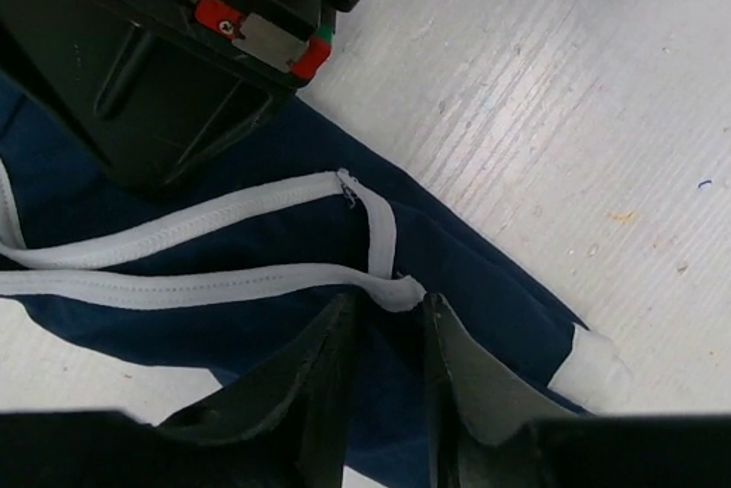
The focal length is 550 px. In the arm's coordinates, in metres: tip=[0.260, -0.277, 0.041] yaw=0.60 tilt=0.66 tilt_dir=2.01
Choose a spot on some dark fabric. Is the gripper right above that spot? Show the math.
Dark fabric: at (68, 203)
Spot straight below the gripper: (389, 287)
Error right in the image ≈ -0.086 m
Error up in the image ≈ 0.025 m
Image right, in the arm's axes = (cos(yaw), sin(yaw)) = (cos(0.60), sin(0.60)) = (0.825, 0.565)
Image up, in the arm's axes = (-sin(yaw), cos(yaw)) = (-0.565, 0.825)
Move = error right · image right + error up · image up = -0.086 · (0.825, 0.565) + 0.025 · (-0.565, 0.825) = (-0.085, -0.028) m
Target = tip + move = (0.260, -0.277) + (-0.085, -0.028) = (0.175, -0.305) m
Distance to move = √((-0.085)² + (-0.028)²) = 0.089 m
Lined up (within 0.02 m)? 0.089 ≥ 0.02, so no
